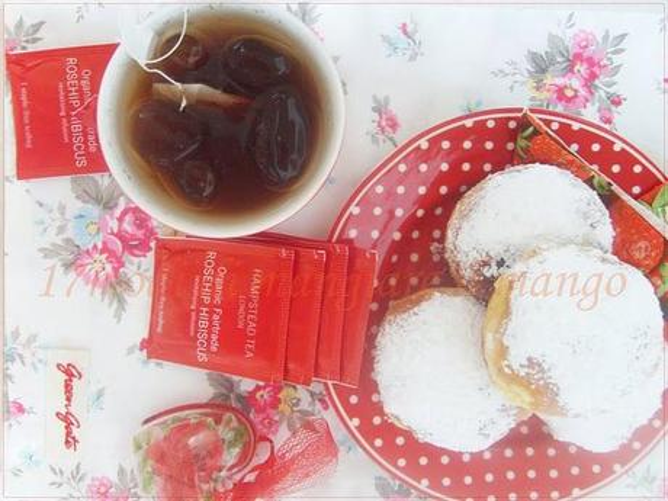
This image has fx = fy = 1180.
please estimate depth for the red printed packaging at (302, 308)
approximately 59.2 centimeters

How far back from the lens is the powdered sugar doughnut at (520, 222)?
approximately 56.8 centimeters

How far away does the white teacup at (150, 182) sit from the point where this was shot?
approximately 51.8 centimeters

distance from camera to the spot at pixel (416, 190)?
approximately 58.9 centimeters

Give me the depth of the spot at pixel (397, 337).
approximately 58.3 centimeters

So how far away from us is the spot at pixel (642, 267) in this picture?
approximately 58.8 centimeters

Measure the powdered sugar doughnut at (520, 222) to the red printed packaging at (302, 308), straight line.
approximately 11.6 centimeters

